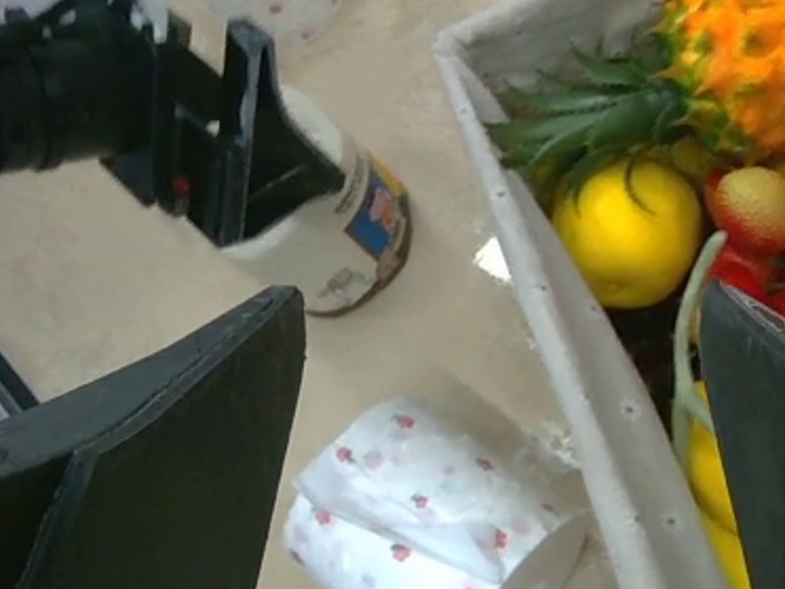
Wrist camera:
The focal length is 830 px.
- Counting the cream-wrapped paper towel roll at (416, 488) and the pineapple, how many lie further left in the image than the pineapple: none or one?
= one
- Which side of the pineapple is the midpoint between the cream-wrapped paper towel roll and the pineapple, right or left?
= left
